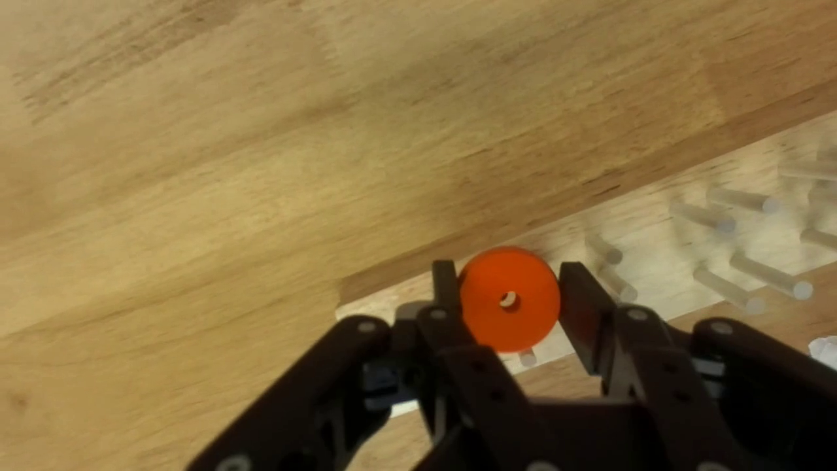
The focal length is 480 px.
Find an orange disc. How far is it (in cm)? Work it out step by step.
Pixel: (510, 293)
Opposite edges: (502, 247), (518, 351)
Size in pixels = √((518 - 502)² + (351 - 247)²) = 105 px
Actual size ≈ 3.6 cm
Distance = focal length × actual size / size in pixels = 480 × 3.6 / 105 = 16.5 cm
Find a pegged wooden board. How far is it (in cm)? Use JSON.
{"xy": [667, 244], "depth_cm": 18.5}
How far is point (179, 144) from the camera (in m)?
0.204
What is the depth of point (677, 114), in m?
0.187
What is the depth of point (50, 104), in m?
0.205
